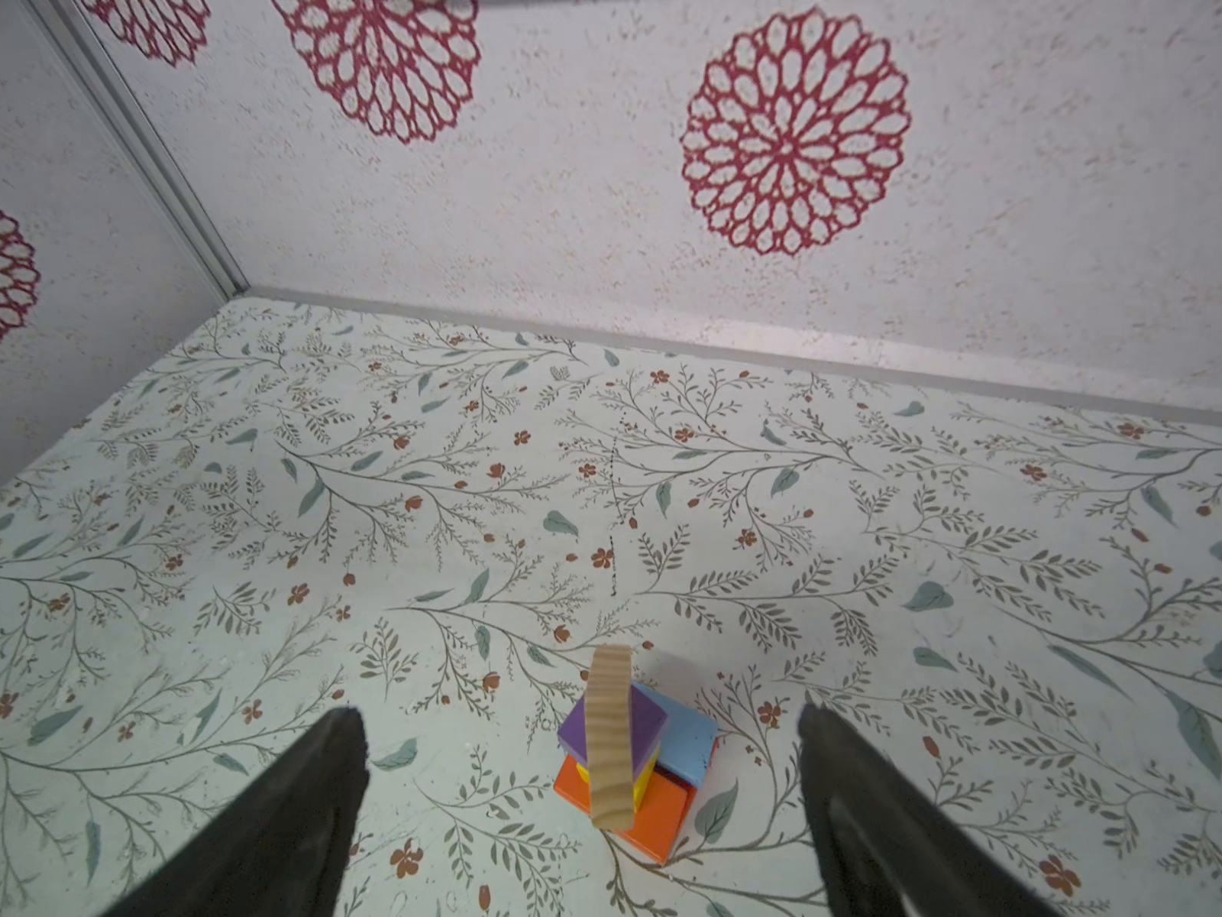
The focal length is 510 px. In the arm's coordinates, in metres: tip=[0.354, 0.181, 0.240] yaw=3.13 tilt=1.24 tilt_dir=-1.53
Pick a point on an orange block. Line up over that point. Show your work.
Orange block: at (651, 835)
Where the gripper would land: (622, 836)
Offset right in the picture ~ 0.007 m
Offset up in the picture ~ 0.013 m
Picture right, in the arm's axes = (cos(yaw), sin(yaw)) = (cos(3.13), sin(3.13)) = (-1.000, 0.012)
Picture up, in the arm's axes = (-sin(yaw), cos(yaw)) = (-0.012, -1.000)
Move = offset right * picture right + offset up * picture up = 0.007 * (-1.000, 0.012) + 0.013 * (-0.012, -1.000) = (-0.007, -0.013) m
New position = tip + move = (0.354, 0.181) + (-0.007, -0.013) = (0.347, 0.168) m
Distance to move = sqrt((-0.007)**2 + (-0.013)**2) = 0.015 m
Lined up to begin with (within 0.02 m)? 0.015 < 0.02, so yes
